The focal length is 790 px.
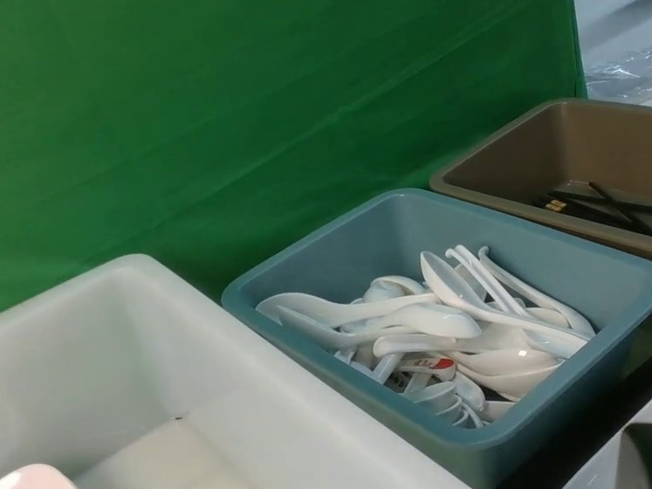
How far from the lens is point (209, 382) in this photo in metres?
0.57

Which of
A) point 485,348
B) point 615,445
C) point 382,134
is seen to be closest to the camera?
point 615,445

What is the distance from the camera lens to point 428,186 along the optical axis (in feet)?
2.75

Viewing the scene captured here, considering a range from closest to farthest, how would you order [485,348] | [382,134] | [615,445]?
[615,445], [485,348], [382,134]

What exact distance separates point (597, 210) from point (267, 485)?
1.525 ft

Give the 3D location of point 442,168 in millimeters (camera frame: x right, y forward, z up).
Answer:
(126, 842, 82)

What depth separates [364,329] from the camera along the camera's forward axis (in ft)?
2.10

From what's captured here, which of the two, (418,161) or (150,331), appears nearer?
(150,331)

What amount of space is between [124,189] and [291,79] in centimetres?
17.3

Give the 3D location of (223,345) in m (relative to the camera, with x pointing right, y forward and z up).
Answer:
(-0.067, 0.524, -0.067)

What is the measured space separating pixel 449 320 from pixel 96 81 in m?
0.32

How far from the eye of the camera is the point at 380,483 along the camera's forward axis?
1.306 feet

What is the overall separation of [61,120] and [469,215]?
1.138 feet

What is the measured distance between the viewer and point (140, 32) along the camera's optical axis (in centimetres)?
61.7

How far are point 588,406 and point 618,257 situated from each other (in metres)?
0.12

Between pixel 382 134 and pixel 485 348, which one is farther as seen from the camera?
pixel 382 134

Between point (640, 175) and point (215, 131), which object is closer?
point (215, 131)

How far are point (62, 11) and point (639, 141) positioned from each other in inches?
22.44

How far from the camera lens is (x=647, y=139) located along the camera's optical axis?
2.656 ft

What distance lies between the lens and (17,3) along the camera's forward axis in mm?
564

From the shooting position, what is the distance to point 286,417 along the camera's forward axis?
47.2cm

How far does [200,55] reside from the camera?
0.65 m

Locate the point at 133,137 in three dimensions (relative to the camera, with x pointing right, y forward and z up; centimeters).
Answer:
(-15.0, 63.8, 8.4)
